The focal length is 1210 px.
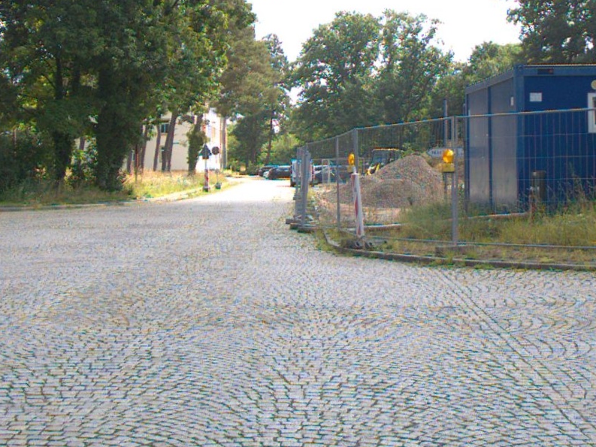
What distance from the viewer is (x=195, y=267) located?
17.6 meters

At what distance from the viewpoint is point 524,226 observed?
19509 millimetres

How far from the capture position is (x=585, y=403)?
26.3ft

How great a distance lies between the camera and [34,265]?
61.1 ft

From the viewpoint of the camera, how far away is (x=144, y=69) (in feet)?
176

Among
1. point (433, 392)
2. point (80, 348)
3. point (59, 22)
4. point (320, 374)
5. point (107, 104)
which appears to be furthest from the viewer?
point (107, 104)

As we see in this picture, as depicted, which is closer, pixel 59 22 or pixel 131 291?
pixel 131 291

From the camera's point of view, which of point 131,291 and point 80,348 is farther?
point 131,291

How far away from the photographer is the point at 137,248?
22463 mm

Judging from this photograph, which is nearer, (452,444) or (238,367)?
(452,444)

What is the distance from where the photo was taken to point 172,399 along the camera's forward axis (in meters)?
7.98

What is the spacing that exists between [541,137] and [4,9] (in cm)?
3507

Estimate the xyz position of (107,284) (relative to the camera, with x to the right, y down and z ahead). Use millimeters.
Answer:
(-2385, 719, 15201)

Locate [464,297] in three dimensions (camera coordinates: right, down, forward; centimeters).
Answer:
(186, 79, 1356)

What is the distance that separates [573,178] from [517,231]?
3071 mm

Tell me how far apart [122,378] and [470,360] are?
267cm

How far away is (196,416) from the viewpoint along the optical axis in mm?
7384

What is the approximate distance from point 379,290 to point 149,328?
3935mm

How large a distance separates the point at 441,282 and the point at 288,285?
1.93m

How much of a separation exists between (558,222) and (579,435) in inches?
488

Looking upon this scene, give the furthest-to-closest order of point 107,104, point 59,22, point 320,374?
point 107,104, point 59,22, point 320,374

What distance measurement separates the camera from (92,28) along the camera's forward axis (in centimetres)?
5276

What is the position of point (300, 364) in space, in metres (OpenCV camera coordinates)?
(0.02, 1.02, 9.30)
